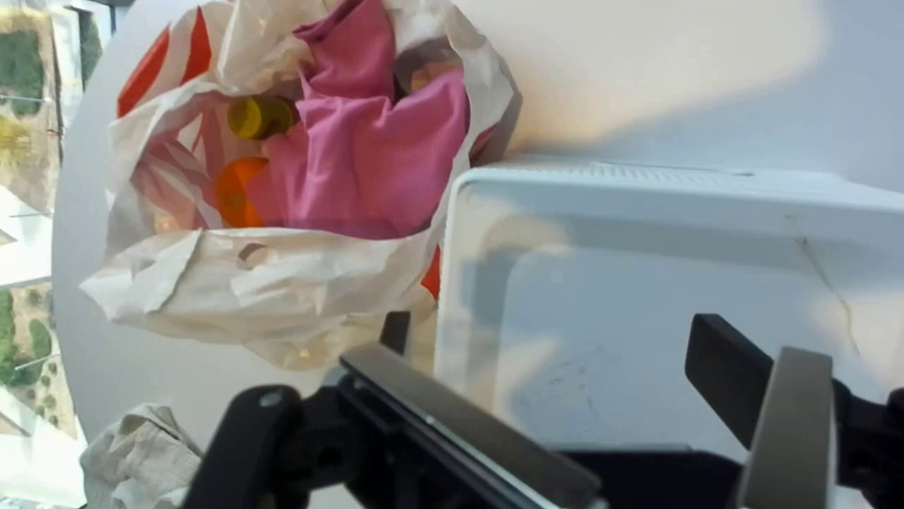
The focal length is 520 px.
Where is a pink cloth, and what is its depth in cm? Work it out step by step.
Location: (353, 182)
Opposite edges: (297, 104), (456, 153)
Apparent size = √((456 - 297)² + (153 - 104)²) = 166 px
Physical size ≈ 13.3 cm
Distance = focal length · physical size / apparent size = 520 · 13.3 / 166 = 41.7 cm
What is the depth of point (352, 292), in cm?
35.6
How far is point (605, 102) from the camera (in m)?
0.425
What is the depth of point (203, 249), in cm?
33.8
